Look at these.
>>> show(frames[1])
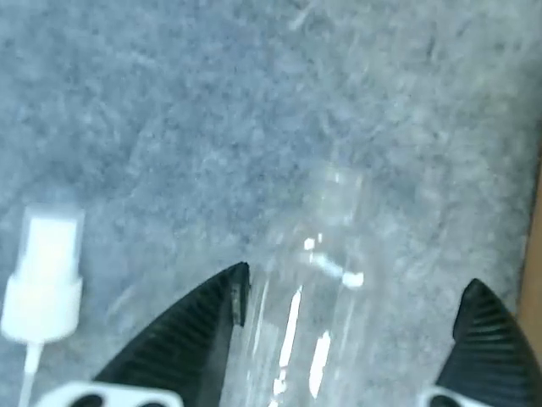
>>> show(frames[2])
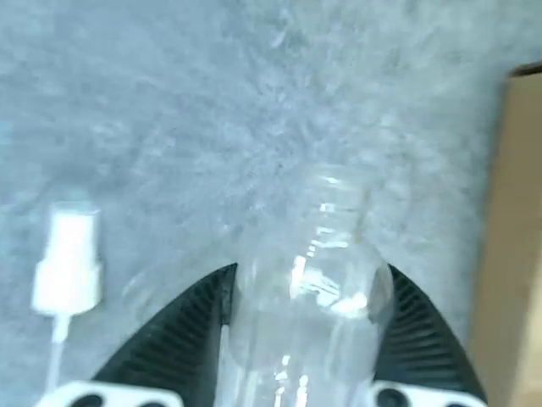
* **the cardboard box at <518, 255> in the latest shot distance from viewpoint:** 14.1 cm.
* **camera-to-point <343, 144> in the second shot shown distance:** 15.7 cm.
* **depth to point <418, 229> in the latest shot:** 16.6 cm.
